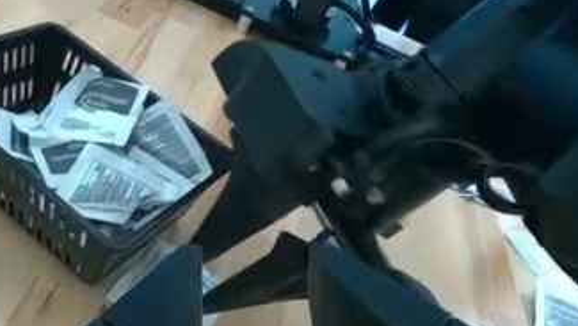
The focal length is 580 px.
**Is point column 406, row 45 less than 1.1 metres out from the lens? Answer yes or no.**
Yes.

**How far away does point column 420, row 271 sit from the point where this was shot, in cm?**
43.2 centimetres.

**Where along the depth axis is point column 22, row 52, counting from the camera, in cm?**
34.3 centimetres.

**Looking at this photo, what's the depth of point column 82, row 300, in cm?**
28.5 centimetres.

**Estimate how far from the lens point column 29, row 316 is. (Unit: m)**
0.264 metres.

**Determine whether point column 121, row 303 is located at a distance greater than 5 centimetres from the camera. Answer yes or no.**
Yes.

